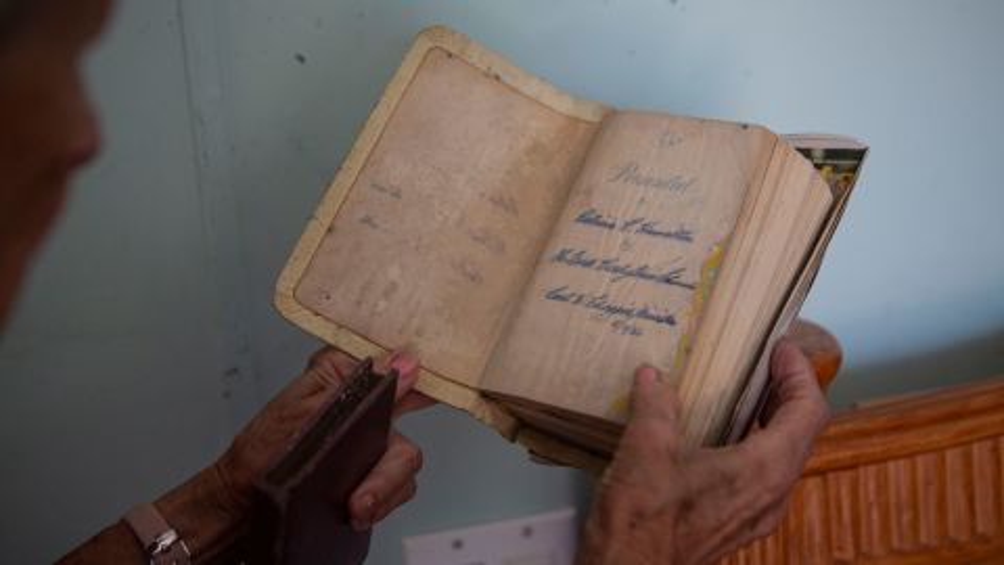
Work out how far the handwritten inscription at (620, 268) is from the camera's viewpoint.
574 mm.
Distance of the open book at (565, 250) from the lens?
588 mm.
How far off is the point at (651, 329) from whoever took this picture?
564 mm.
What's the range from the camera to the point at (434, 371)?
599 mm.
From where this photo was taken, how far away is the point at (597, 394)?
566 mm.
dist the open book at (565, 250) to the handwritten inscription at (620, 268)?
28 mm.
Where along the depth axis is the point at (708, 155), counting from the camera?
574 mm.
